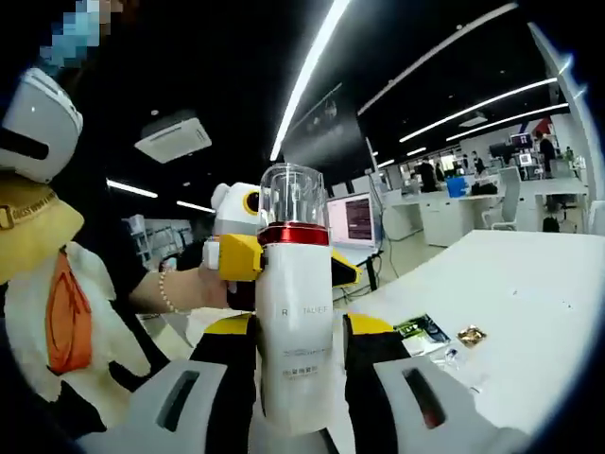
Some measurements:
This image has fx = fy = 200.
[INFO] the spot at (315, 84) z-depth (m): 2.37
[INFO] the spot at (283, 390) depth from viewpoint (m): 0.08
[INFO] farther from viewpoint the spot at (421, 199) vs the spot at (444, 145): spot at (444, 145)
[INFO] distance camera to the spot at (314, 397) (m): 0.08
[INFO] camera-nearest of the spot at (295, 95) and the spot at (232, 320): spot at (232, 320)
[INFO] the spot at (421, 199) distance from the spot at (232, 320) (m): 3.60
